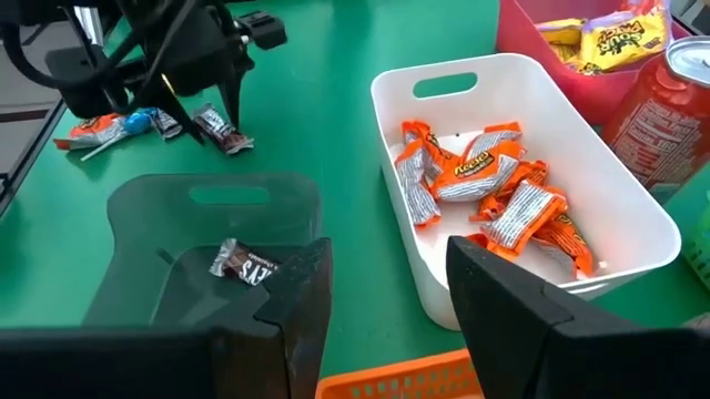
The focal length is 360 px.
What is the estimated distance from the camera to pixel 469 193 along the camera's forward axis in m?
0.269

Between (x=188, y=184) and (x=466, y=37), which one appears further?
(x=466, y=37)

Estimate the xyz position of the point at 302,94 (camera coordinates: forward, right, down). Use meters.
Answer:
(0.410, -0.058, -0.118)

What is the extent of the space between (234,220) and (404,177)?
0.137 m

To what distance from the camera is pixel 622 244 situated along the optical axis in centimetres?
22.3

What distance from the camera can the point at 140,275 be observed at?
0.813 feet

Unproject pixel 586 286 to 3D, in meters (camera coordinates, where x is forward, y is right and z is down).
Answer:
(0.185, 0.121, 0.046)

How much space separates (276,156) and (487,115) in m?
0.203

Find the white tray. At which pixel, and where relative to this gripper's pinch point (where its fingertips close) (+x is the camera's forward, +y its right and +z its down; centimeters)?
(621,222), offset (11.3, 15.7, -0.4)

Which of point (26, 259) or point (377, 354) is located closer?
point (377, 354)

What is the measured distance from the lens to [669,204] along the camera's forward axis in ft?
0.969

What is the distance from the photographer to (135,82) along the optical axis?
28.6cm

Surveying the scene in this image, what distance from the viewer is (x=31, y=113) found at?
1795mm

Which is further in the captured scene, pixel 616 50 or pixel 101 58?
pixel 616 50

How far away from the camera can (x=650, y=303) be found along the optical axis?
248mm

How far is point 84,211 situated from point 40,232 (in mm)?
38

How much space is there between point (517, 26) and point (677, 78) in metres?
0.198

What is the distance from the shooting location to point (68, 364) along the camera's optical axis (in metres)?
0.035
